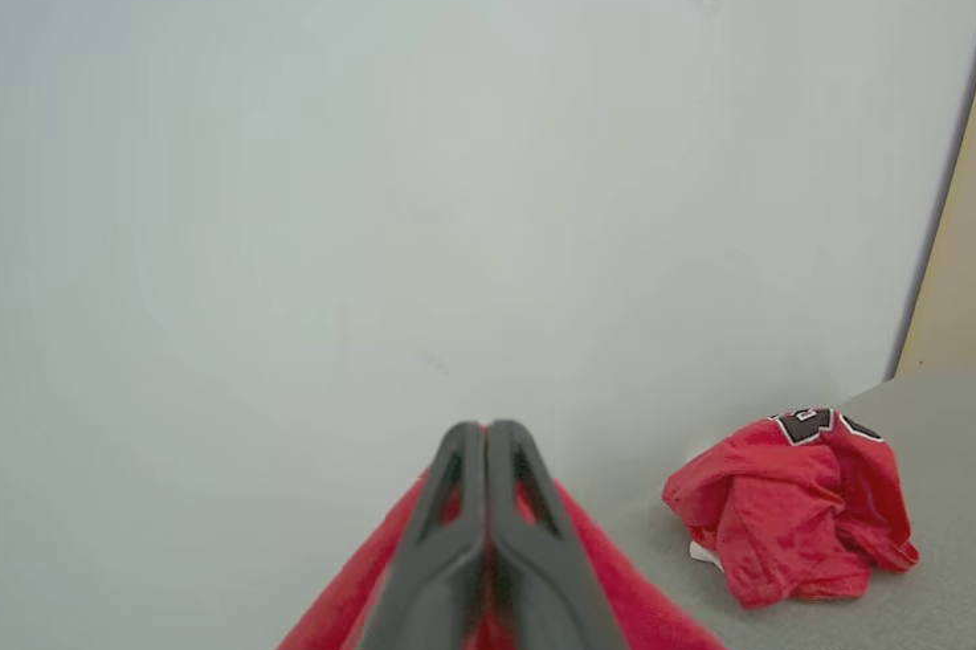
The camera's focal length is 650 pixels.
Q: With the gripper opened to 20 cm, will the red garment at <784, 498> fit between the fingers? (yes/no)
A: yes
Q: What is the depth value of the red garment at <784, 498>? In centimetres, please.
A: about 49.0 cm
